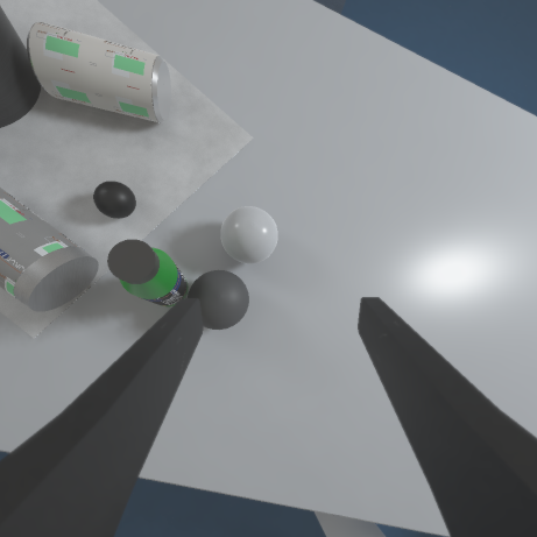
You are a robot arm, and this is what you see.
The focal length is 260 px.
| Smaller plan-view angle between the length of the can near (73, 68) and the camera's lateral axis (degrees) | 6 |
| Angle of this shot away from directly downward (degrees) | 16 |
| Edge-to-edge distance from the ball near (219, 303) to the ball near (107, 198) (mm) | 107 |
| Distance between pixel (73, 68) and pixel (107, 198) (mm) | 137 |
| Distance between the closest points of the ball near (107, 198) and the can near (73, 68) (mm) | 88 |
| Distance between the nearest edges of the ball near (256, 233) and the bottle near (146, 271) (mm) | 53 |
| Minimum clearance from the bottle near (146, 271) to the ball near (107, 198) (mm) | 68 |
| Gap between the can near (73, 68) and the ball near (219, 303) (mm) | 196 |
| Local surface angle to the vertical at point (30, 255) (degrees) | 78 |
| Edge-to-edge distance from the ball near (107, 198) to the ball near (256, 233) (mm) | 99 |
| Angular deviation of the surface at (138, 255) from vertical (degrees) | 90 |
